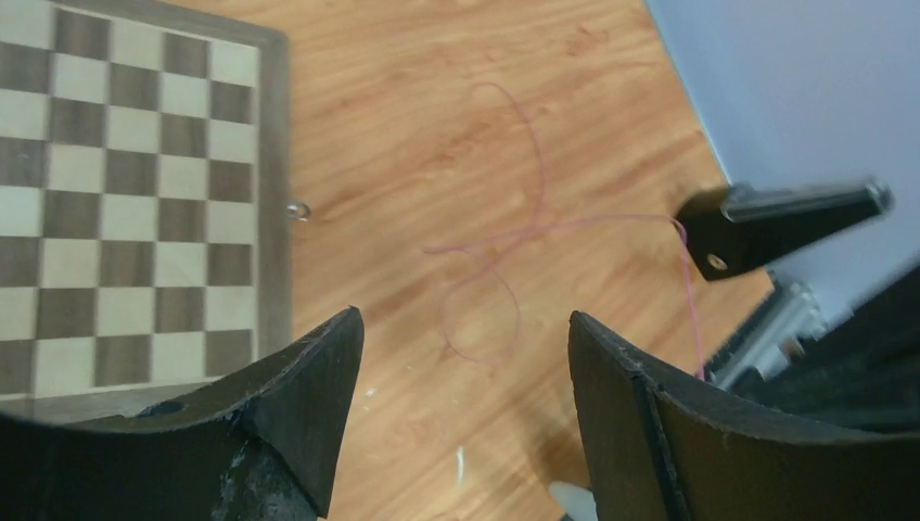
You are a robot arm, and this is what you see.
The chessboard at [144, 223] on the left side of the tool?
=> yes
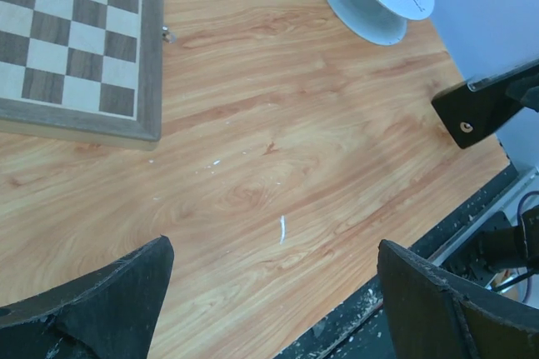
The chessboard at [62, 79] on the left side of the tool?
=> yes
